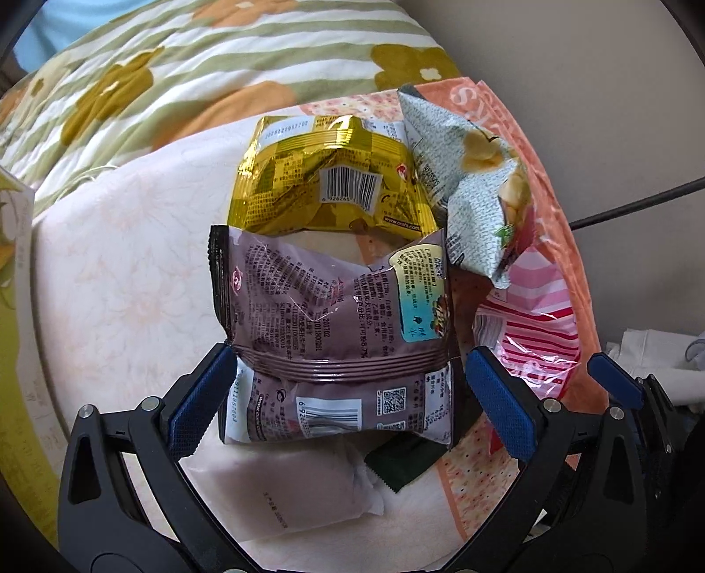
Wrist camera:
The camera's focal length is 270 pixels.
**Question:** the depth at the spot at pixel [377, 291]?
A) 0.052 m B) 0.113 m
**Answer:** B

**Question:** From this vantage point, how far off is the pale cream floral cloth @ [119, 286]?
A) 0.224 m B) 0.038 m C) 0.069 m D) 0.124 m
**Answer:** D

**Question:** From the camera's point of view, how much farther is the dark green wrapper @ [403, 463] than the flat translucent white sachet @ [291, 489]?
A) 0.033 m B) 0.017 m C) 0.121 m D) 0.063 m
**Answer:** A

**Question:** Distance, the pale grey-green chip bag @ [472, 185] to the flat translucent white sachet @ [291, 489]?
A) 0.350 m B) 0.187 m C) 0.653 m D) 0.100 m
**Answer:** B

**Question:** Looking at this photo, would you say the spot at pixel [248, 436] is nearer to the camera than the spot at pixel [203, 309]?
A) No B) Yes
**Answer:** B

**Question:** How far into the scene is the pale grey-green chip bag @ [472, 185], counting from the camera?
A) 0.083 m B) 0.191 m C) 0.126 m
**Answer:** C

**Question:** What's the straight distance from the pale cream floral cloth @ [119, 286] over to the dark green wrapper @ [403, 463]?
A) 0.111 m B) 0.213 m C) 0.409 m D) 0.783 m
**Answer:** B

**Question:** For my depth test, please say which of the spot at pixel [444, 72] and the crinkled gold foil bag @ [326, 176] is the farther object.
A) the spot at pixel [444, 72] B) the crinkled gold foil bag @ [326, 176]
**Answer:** A

